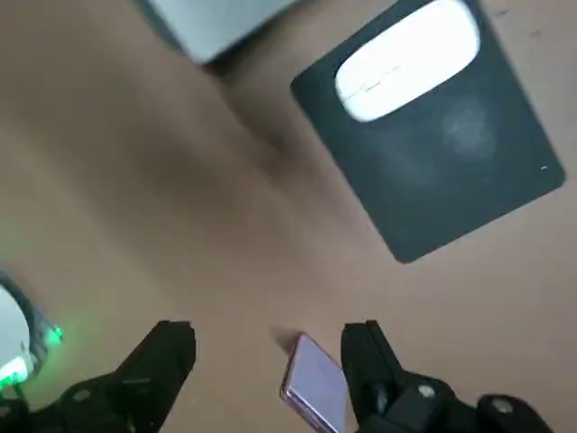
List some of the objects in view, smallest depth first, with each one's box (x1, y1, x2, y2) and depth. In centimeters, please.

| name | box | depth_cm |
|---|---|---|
| silver laptop | [148, 0, 298, 64] | 23.1 |
| white computer mouse | [335, 0, 481, 122] | 27.0 |
| black mouse pad | [292, 0, 564, 263] | 30.8 |
| purple smartphone | [280, 334, 348, 433] | 34.4 |
| white device with green light | [0, 273, 62, 391] | 44.3 |

